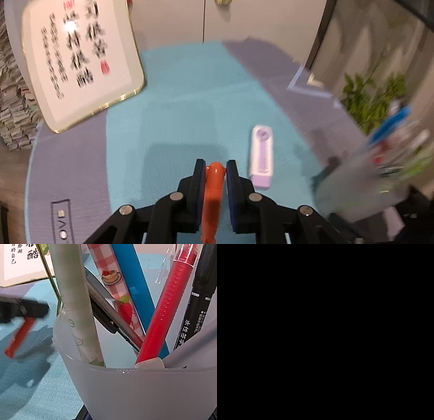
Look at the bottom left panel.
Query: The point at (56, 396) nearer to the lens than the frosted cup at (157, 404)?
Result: Nope
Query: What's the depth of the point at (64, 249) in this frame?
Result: About 5.2 cm.
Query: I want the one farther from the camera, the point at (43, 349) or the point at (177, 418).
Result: The point at (43, 349) is farther.
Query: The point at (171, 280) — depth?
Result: The depth is 7.8 cm.
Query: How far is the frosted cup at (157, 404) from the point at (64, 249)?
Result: They're about 6.0 cm apart.
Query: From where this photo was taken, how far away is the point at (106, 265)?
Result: The camera is 8.0 cm from the point at (106, 265).
